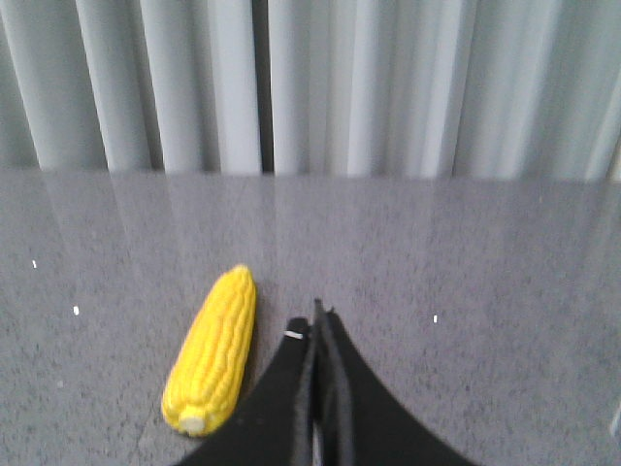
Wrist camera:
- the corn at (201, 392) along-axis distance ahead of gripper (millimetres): 158
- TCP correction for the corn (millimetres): left 74 and down 145
